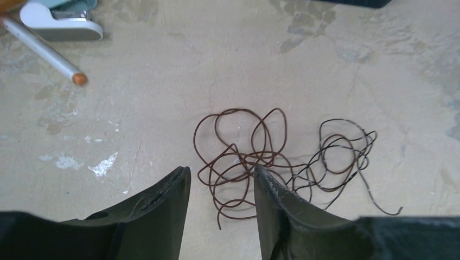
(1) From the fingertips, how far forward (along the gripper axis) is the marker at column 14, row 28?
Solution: 14.9 centimeters.
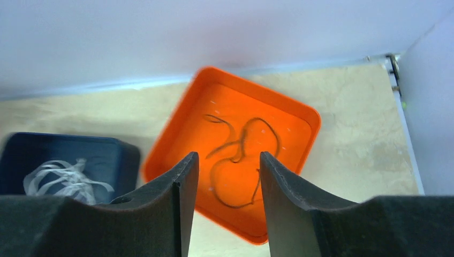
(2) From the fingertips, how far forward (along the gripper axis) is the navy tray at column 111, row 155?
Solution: 11.8 centimeters.
